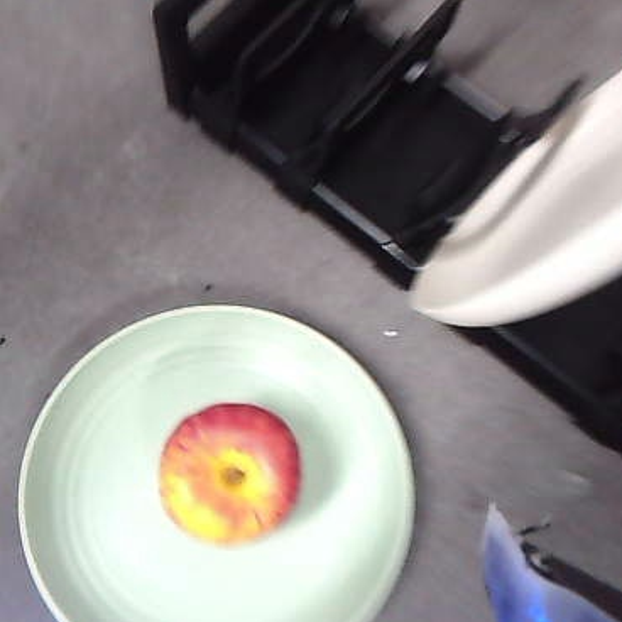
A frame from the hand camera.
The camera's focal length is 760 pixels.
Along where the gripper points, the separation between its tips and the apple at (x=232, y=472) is 198 mm.
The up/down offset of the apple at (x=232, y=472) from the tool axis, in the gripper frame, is 85 mm down.
